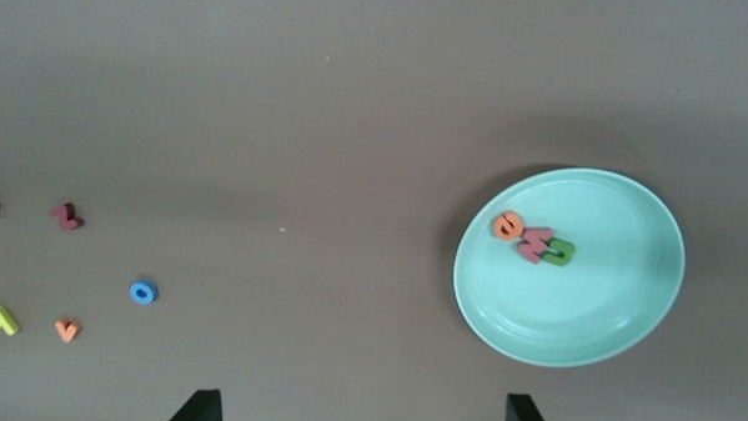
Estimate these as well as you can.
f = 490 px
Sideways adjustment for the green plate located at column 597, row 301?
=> Right 7.9 inches
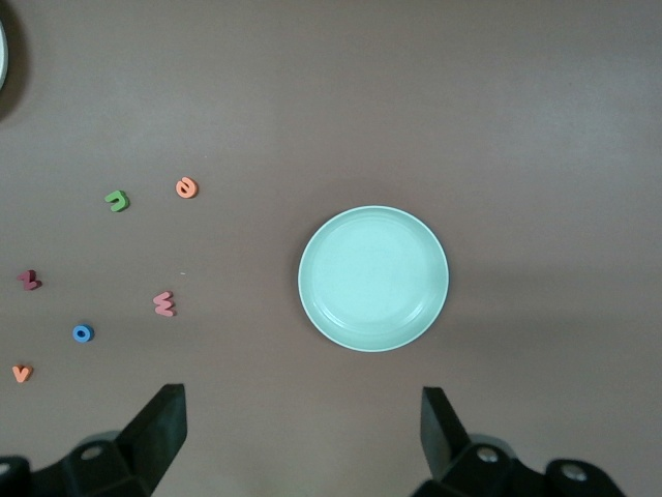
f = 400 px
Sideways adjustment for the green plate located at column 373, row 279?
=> Right 2.7 inches
